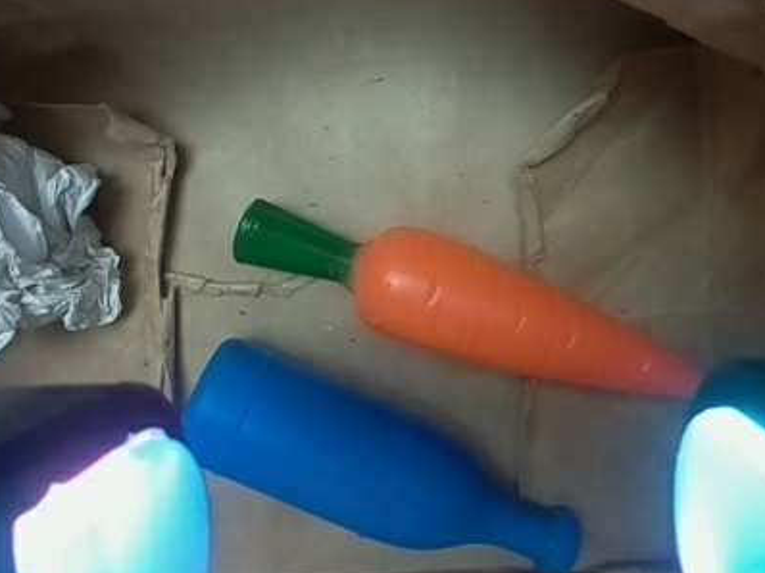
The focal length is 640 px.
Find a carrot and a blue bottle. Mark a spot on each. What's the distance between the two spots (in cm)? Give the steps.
Carrot: at (429, 291), depth: about 15.6 cm
Blue bottle: at (271, 425), depth: about 15.6 cm
Offset in the image plane: about 5.1 cm
Depth offset = 15.6 - 15.6 = 0.0 cm
Distance = sqrt(offset in the image plane^2 + depth offset^2) = sqrt(5.1^2 + 0.0^2) = 5.1 cm
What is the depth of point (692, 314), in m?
0.178
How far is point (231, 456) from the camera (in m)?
0.156
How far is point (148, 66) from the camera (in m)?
0.173
